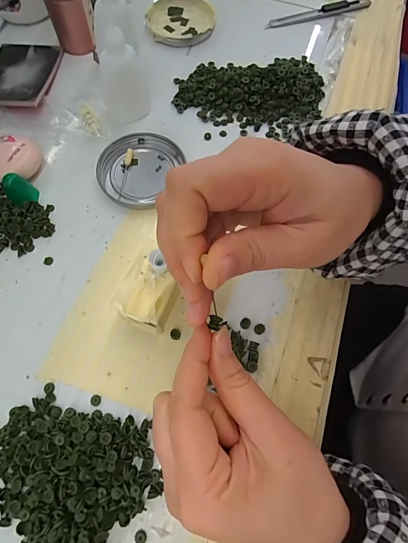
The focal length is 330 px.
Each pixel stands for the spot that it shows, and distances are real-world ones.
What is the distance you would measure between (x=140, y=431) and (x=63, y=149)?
250 mm

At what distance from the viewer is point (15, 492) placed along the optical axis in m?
0.204

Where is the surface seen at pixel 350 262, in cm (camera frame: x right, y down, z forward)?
(8.5, -0.6, 19.5)

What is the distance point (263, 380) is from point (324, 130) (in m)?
0.171

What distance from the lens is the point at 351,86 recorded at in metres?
0.344

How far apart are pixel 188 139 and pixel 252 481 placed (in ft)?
0.923

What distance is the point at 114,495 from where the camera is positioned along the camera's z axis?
204mm

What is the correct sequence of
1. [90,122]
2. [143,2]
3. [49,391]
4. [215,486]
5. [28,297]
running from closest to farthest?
1. [215,486]
2. [49,391]
3. [28,297]
4. [90,122]
5. [143,2]

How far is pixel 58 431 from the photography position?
0.709 ft

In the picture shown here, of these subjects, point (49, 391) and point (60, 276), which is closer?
point (49, 391)

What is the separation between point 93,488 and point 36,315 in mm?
125

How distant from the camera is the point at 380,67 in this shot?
1.171ft

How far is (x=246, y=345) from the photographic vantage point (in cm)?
24.6

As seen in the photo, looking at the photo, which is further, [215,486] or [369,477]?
[369,477]

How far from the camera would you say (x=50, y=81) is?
324 millimetres

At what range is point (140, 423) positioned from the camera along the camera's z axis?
227 mm

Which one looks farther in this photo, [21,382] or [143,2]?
[143,2]

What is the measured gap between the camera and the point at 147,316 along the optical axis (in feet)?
0.718

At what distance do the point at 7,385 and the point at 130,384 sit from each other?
0.087 m

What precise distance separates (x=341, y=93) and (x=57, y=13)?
0.993 ft

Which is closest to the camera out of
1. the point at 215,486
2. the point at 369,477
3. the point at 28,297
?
the point at 215,486

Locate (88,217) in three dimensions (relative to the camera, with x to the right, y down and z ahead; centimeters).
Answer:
(-10.1, -4.7, 28.0)

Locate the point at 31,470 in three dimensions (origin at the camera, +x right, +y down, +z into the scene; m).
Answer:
(-0.107, 0.123, 0.206)
